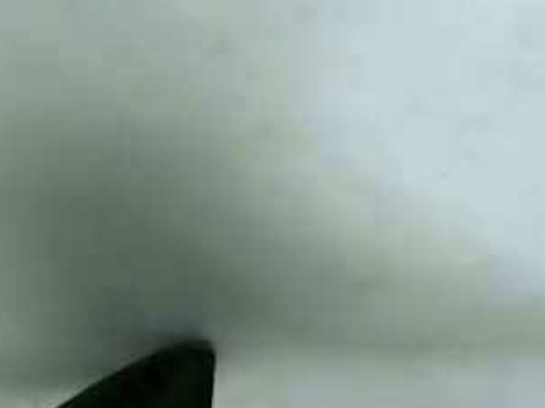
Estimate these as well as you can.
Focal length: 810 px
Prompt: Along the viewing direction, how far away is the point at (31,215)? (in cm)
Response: 8.6 cm

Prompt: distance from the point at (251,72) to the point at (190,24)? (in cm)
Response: 0.8 cm

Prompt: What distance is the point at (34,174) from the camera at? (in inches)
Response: 3.2 in

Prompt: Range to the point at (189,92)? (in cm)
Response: 7.6 cm

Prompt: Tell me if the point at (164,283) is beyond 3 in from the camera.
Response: yes

